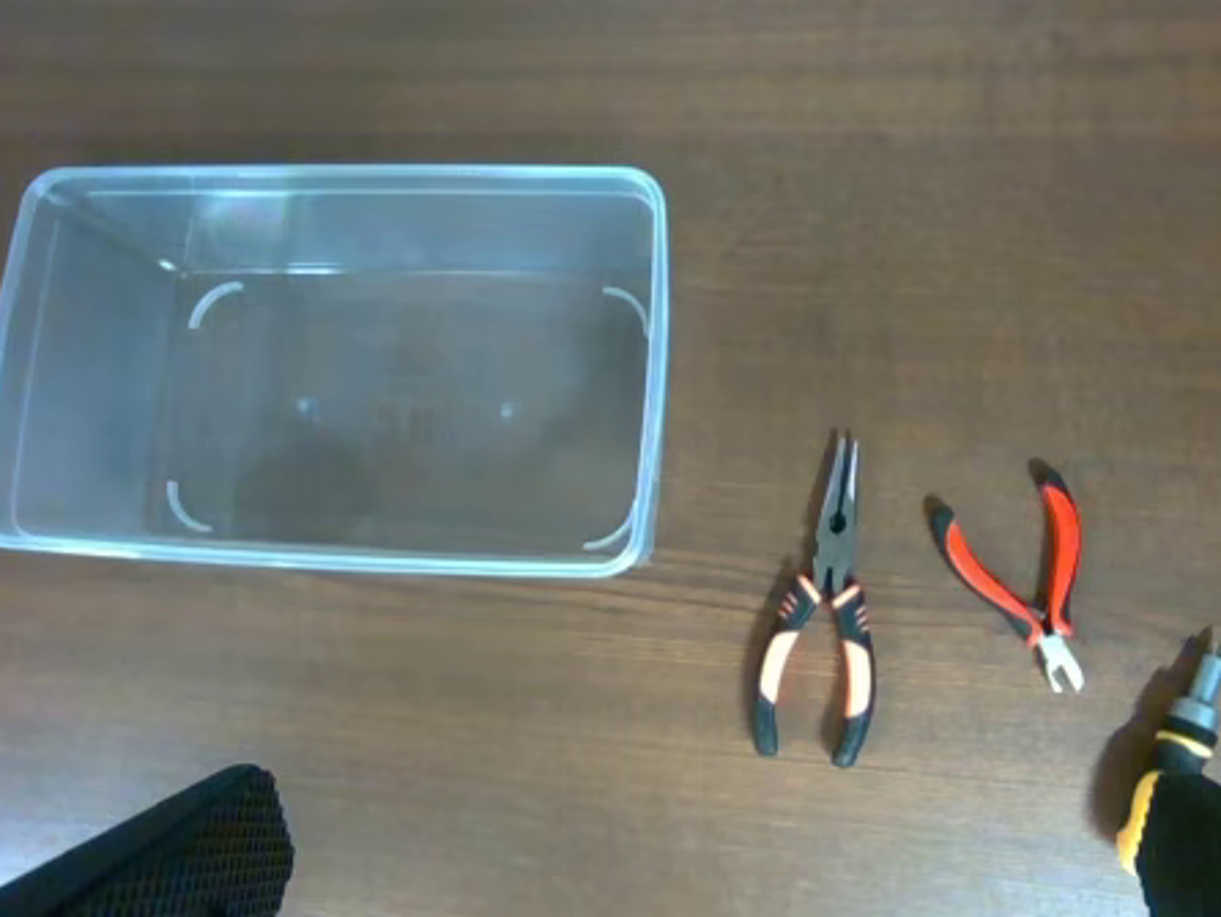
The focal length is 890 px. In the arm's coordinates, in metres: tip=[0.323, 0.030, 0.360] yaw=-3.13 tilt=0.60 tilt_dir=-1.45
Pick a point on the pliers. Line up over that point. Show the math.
Pliers: pixel (825, 587)
Going straight down, the gripper lands at: (767, 677)
Offset right in the image ≈ 0.030 m
Offset up in the image ≈ 0.047 m
Image right, in the arm's axes = (cos(yaw), sin(yaw)) = (cos(-3.13), sin(-3.13)) = (-1.000, -0.012)
Image up, in the arm's axes = (-sin(yaw), cos(yaw)) = (0.012, -1.000)
Move = offset right · image right + offset up · image up = 0.030 · (-1.000, -0.012) + 0.047 · (0.012, -1.000) = (-0.029, -0.047) m
Target = tip + move = (0.323, 0.030) + (-0.029, -0.047) = (0.294, -0.017) m
Distance to move = √((-0.029)² + (-0.047)²) = 0.055 m
Lined up before the move (within 0.02 m)? 0.055 ≥ 0.02, so no
